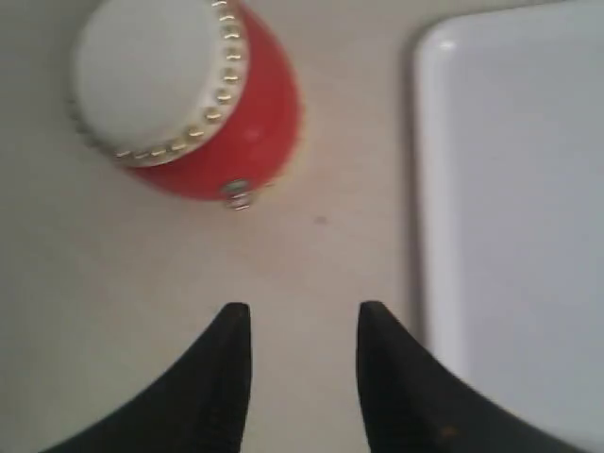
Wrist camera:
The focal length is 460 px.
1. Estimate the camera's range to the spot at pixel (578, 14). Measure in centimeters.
27.9cm
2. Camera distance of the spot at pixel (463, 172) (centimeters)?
28.8cm
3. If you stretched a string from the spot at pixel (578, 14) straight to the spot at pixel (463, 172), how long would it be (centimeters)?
11.3cm
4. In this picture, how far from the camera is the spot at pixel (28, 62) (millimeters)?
458mm
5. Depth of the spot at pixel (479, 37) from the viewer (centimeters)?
29.9cm
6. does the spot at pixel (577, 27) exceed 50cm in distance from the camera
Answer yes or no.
no
